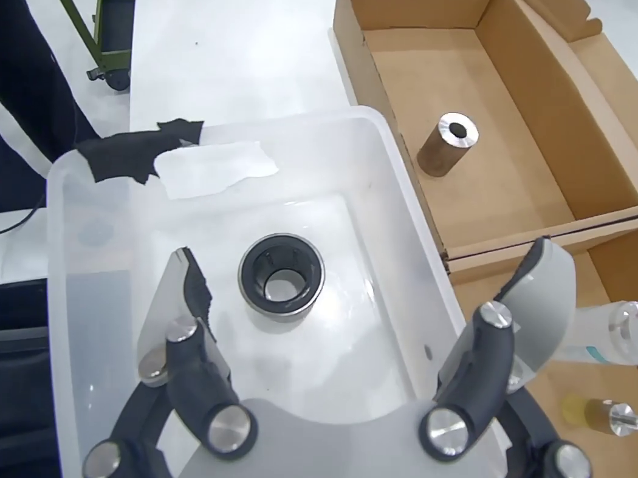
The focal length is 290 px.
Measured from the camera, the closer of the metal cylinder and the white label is the white label.
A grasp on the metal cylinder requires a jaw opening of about 0.036 meters.
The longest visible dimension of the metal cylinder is 0.063 meters.
